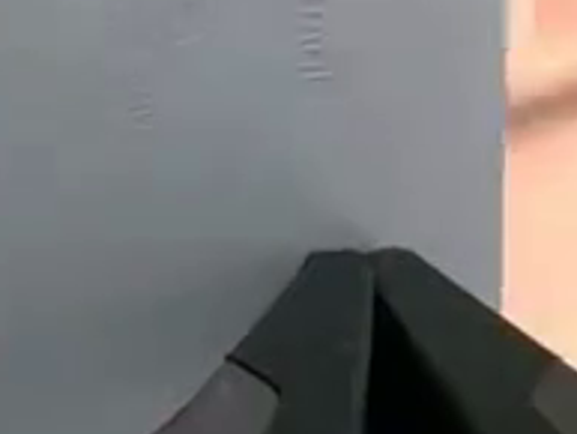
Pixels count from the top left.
distance from camera to point (291, 270) (cm): 10.6
distance point (455, 417) to point (234, 279) (cm): 4.1
estimated depth of point (234, 279) (cm): 10.4
point (324, 240) depth (cm): 10.5
est. distance point (372, 61) to point (324, 240) (cm): 2.0
nearer of point (455, 417) and point (288, 64): point (455, 417)
deeper object, point (372, 61) vs point (458, 366): point (372, 61)
